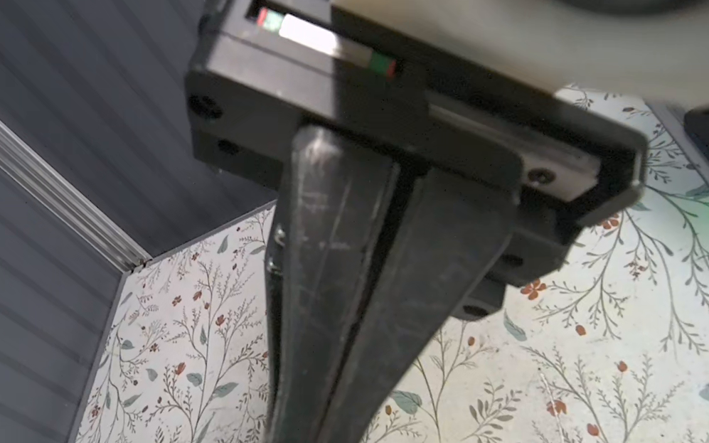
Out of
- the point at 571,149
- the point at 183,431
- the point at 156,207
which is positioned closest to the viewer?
the point at 571,149

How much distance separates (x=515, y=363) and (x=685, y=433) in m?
0.107

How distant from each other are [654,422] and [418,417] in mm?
153

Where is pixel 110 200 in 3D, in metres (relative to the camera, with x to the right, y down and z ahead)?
(-0.401, -0.032, 0.743)

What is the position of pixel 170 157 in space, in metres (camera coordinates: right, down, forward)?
(-0.277, -0.088, 0.697)

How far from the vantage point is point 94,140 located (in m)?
0.669

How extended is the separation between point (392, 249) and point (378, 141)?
20mm

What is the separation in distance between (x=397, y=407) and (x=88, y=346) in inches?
20.79

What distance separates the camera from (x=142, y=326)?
63.8 cm

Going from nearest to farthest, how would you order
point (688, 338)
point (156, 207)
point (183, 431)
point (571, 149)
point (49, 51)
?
point (571, 149), point (688, 338), point (183, 431), point (49, 51), point (156, 207)

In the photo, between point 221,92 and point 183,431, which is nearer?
point 221,92

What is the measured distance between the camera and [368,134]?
98mm

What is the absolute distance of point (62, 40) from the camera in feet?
1.899

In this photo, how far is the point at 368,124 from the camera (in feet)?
0.325

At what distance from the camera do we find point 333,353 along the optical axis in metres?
0.093

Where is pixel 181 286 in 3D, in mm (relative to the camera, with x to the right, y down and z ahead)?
(-251, 88, 657)

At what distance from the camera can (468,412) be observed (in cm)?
37.3

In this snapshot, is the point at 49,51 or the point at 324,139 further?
the point at 49,51

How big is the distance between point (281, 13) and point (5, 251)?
692 millimetres

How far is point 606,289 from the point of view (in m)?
0.394

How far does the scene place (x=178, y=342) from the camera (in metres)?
0.582

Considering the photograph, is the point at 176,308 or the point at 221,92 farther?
the point at 176,308

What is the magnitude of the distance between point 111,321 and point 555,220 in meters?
0.733
